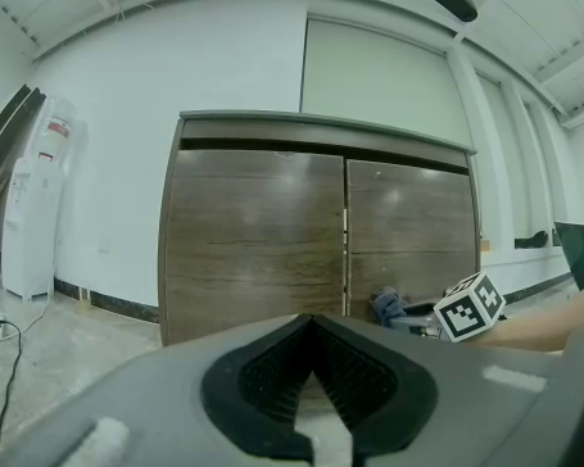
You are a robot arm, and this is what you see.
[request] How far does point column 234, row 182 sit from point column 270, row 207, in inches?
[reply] About 3.4 in apart.
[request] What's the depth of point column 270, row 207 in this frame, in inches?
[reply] 14.4 in from the camera.
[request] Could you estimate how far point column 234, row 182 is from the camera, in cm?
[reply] Close to 36.3 cm.
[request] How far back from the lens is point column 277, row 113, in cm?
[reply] The depth is 36.5 cm.
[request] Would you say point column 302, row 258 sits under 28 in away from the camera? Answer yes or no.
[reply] yes
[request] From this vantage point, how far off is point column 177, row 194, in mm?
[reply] About 354 mm from the camera.
